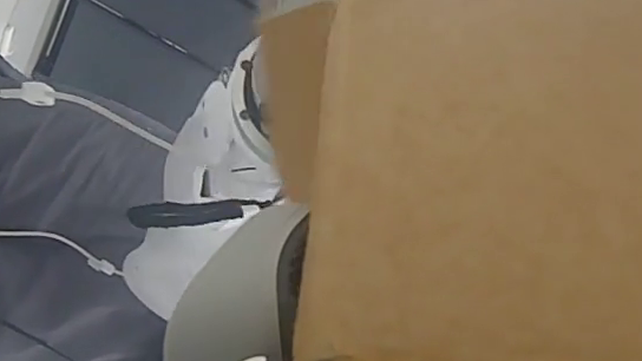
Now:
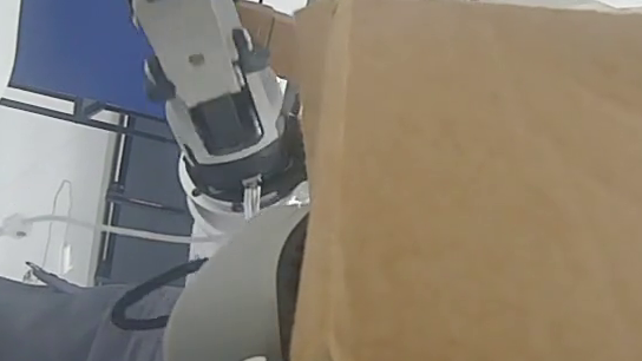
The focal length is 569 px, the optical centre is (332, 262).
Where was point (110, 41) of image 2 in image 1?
out of view
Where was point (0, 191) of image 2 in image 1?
out of view
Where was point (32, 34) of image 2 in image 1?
out of view
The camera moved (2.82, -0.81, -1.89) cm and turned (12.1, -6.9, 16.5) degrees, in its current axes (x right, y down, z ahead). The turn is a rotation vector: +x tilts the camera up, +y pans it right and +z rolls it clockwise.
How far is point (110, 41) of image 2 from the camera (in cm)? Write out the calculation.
Same point in image 1: out of view, so can't triangulate
Depth by eye ≈ 65.8 cm
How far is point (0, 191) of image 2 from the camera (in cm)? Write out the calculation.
Same point in image 1: out of view, so can't triangulate
Depth by eye ≈ 240.0 cm
